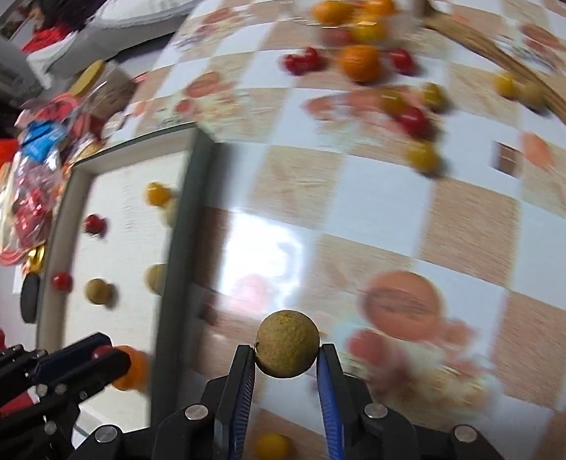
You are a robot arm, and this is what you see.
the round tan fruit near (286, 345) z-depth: 10.8 cm
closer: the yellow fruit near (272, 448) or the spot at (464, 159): the yellow fruit near (272, 448)
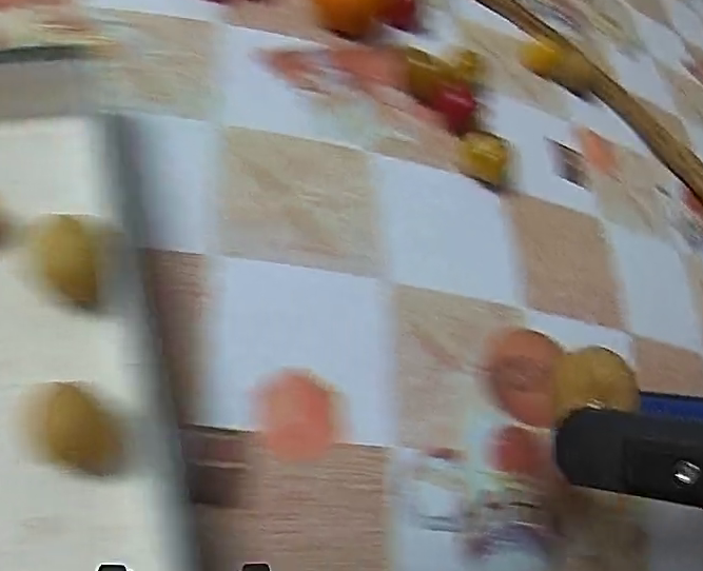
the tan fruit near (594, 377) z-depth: 16.2 cm
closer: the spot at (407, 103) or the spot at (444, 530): the spot at (444, 530)
